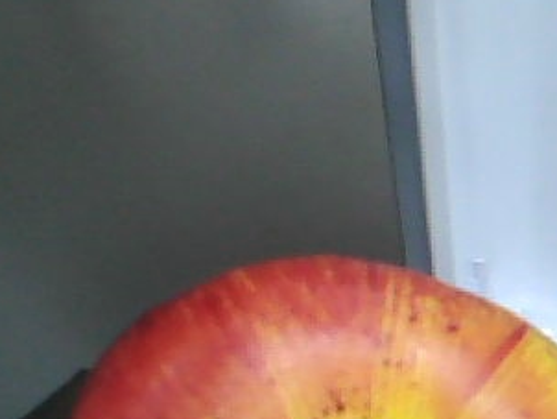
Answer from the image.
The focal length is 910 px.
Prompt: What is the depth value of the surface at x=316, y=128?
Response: The surface at x=316, y=128 sits about 199.3 centimetres away.

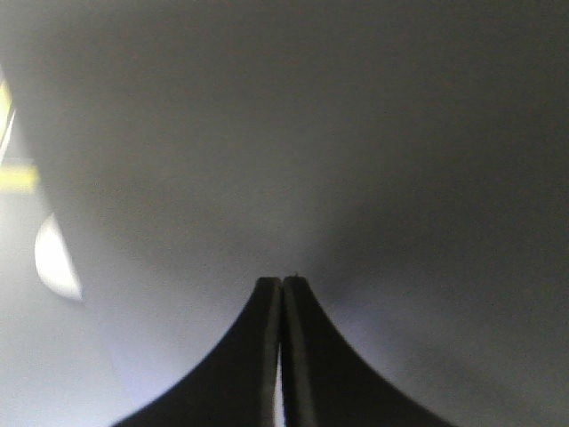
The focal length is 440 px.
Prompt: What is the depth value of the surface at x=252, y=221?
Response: The surface at x=252, y=221 sits about 17.0 centimetres away.

